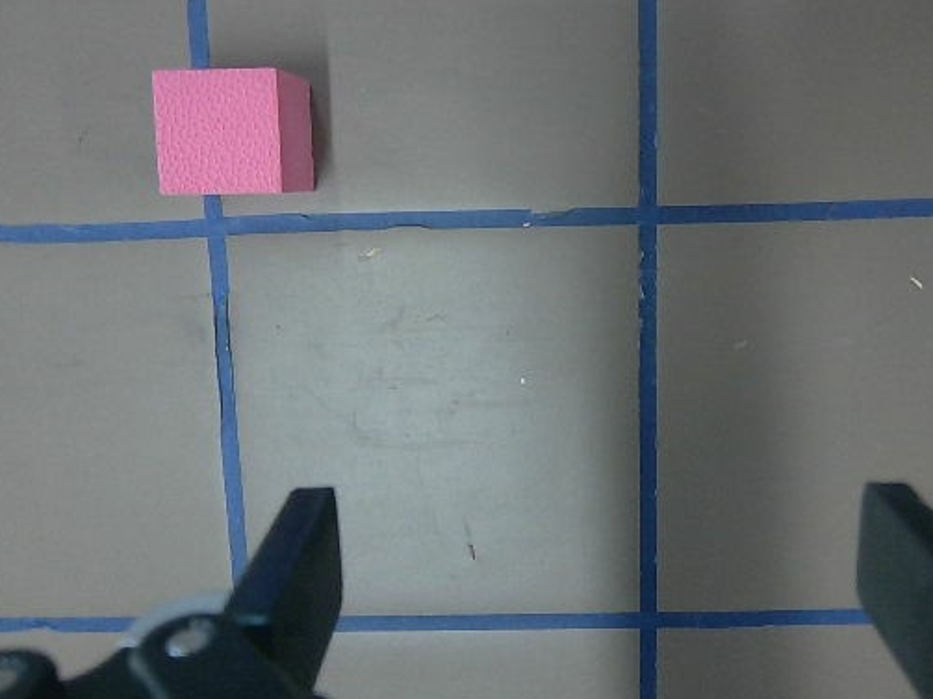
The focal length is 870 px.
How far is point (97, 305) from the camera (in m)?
0.492
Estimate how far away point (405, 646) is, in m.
0.519
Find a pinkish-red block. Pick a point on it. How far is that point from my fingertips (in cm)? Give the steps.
Where the fingertips would meet: pixel (599, 500), depth ≈ 15.9 cm
Pinkish-red block: pixel (230, 125), depth ≈ 41.6 cm
Forward = object depth − fingertip depth = 41.6 − 15.9 = 25.7 cm
Right of the fingertips ≈ -15.8 cm
Down from the fingertips ≈ -11.8 cm
Distance = √(forward² + right² + down²) = √(25.7² + (-15.8)² + (-11.8)²) = 32.4 cm
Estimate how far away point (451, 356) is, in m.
0.492
